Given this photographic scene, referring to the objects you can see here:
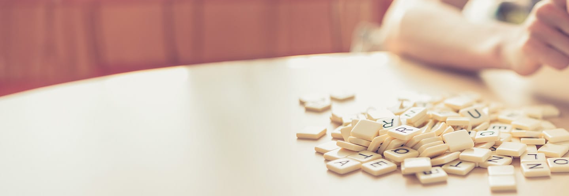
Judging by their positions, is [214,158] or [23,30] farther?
[23,30]

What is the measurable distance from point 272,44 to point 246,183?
1.73 m

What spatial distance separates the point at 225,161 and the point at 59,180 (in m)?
0.14

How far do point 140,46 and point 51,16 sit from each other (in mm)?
318

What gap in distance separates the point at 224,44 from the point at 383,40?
3.75 feet

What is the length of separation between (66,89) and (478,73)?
1.97 ft

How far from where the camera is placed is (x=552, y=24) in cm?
77

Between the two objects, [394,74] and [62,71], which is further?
[62,71]

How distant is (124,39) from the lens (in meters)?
2.16

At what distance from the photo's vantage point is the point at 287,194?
476 mm

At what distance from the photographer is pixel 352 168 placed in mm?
520

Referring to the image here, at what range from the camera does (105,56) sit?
7.18 feet

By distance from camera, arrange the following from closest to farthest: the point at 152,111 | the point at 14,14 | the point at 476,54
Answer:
the point at 152,111 → the point at 476,54 → the point at 14,14

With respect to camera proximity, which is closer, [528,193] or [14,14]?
[528,193]

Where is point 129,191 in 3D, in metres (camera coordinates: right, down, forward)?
(-0.12, 0.07, 0.49)

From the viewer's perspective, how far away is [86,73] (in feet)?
7.25

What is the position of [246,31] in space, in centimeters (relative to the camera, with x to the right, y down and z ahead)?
(-14, -24, 219)

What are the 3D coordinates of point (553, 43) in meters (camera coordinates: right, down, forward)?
(0.34, -0.07, 0.77)

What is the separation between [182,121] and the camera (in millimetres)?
672

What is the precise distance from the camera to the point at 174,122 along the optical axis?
668 millimetres

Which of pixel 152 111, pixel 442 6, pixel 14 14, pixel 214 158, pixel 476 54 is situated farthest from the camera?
pixel 14 14

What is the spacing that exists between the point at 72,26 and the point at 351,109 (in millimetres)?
1650

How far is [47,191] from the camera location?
0.49 m
